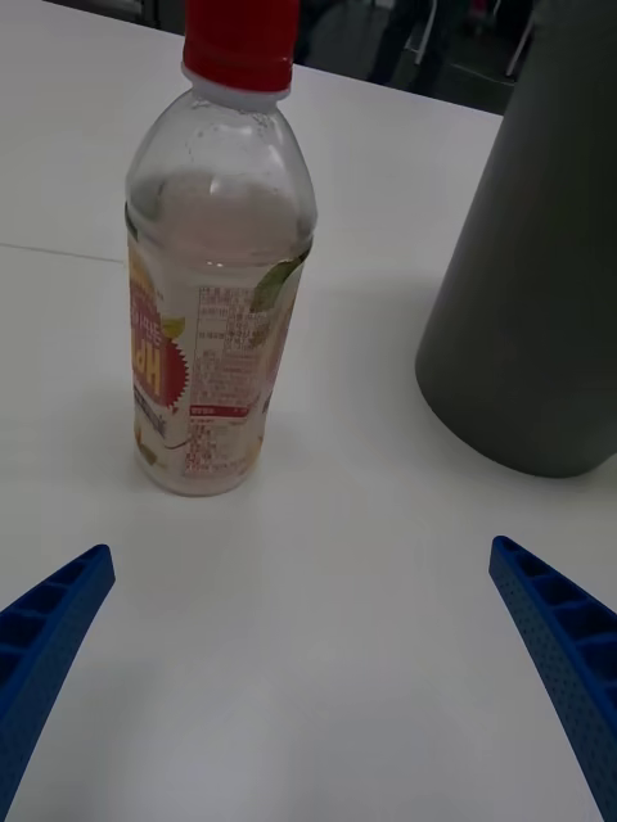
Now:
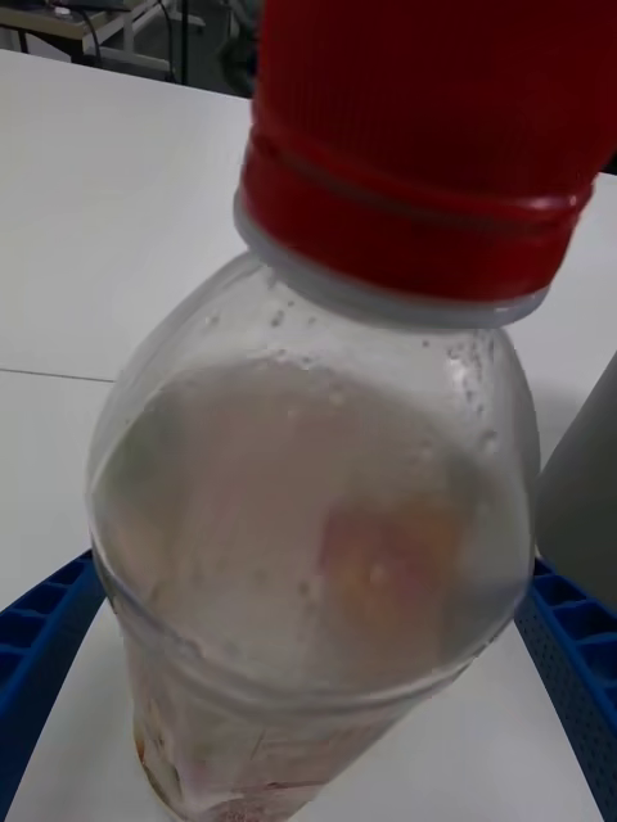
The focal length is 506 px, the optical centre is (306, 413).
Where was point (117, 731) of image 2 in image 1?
[123, 446]
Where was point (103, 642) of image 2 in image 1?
[111, 405]
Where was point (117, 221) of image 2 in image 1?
[104, 145]
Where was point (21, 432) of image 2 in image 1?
[42, 287]
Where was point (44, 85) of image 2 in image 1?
[27, 21]
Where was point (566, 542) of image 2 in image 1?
[430, 363]
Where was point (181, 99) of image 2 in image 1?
[157, 41]
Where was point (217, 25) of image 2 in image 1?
out of view
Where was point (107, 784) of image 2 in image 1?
[118, 469]
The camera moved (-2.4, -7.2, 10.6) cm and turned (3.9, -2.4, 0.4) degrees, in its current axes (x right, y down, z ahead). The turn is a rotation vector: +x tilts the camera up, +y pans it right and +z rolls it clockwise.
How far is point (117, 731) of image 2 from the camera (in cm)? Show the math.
In image 1: (123, 446)
Lens distortion: small
Corrected for the turn = (123, 446) rotated by (-3.9, 2.4, -0.4) degrees = (146, 481)
Shift in y = 481 - 731 = -250 px
Pixels from centre = 481 - 413 = 68 px
Depth = (focal length * move down - pixels from centre * move ahead) / shift = (506 * (-7.2) - 68 * 10.6) / (-250) = (-3643.2 - 720.8) / (-250) = -4364 / (-250) = 17.5 cm
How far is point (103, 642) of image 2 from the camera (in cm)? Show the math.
In image 1: (111, 405)
Lens distortion: small
Corrected for the turn = (111, 405) rotated by (-3.9, 2.4, -0.4) degrees = (135, 441)
Shift in y = 441 - 642 = -201 px
Pixels from centre = 441 - 413 = 28 px
Depth = (focal length * move down - pixels from centre * move ahead) / shift = (506 * (-7.2) - 28 * 10.6) / (-201) = (-3643.2 - 296.8) / (-201) = -3940 / (-201) = 19.6 cm
